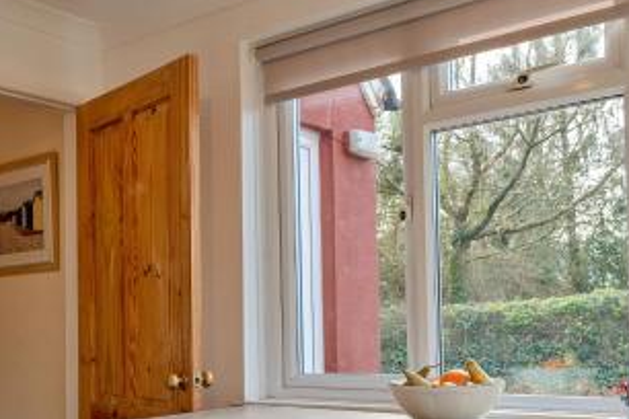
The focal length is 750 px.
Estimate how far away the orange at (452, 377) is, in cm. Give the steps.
Edge pixels: (438, 379), (470, 379)
Actual span ≈ 7.6 cm
Apparent span = 470 - 438 = 32 px
Depth = focal length × actual span / apparent span = 750 × 7.6 / 32 = 178.1 cm
